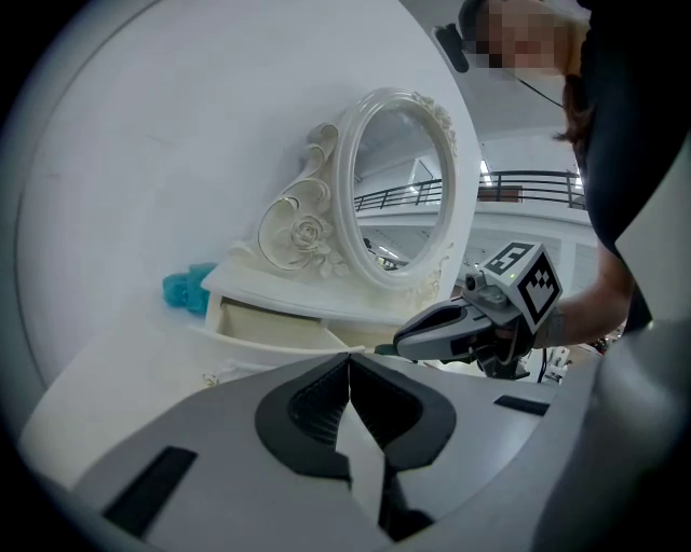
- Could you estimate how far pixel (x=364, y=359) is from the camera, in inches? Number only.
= 3.7
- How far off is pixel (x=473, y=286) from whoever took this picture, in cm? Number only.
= 16.8
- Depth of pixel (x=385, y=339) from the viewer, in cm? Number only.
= 46.5
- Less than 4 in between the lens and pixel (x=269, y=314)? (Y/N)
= N
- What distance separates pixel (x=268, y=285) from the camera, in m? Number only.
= 0.222
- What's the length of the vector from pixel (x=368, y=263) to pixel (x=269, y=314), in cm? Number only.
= 25.1
